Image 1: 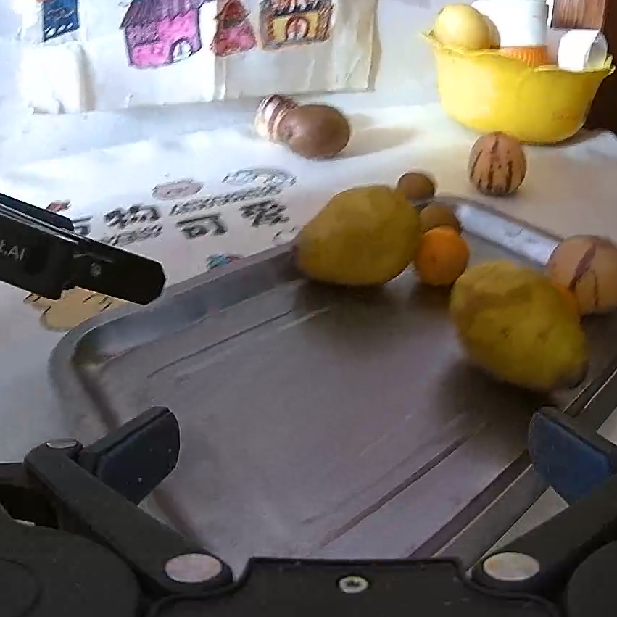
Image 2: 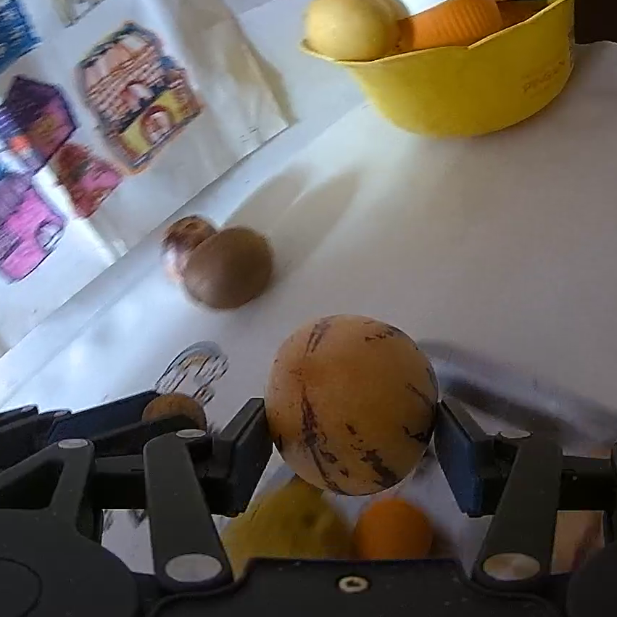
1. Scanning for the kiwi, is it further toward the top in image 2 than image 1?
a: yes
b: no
b
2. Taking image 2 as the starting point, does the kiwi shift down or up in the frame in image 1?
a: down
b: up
b
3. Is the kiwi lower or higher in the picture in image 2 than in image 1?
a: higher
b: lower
b
